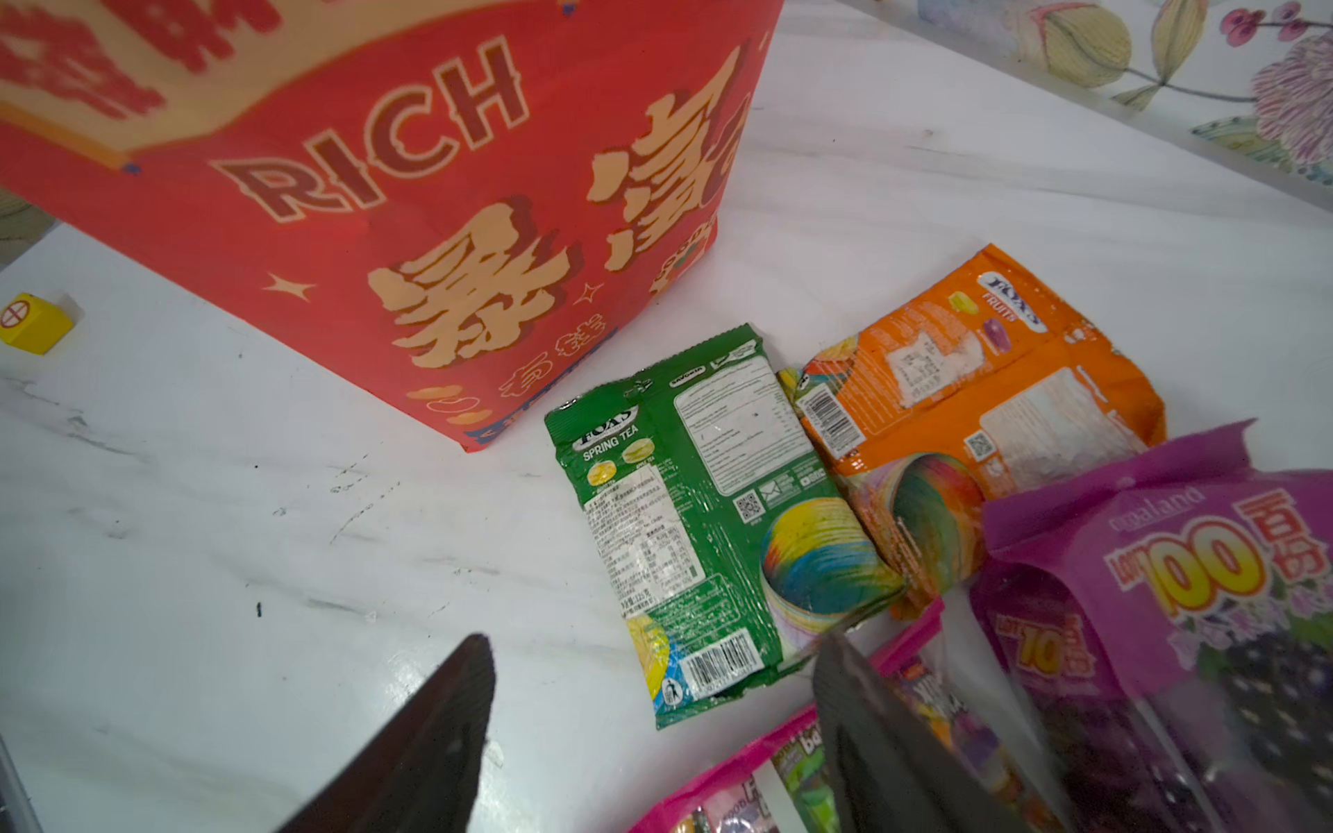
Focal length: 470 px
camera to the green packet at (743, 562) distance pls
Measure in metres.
Roughly 0.224 m
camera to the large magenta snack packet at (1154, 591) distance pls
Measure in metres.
Roughly 0.182 m
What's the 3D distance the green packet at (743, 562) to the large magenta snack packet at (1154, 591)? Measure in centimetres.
Roughly 15.8 cm
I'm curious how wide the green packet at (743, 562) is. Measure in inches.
Roughly 4.8 in
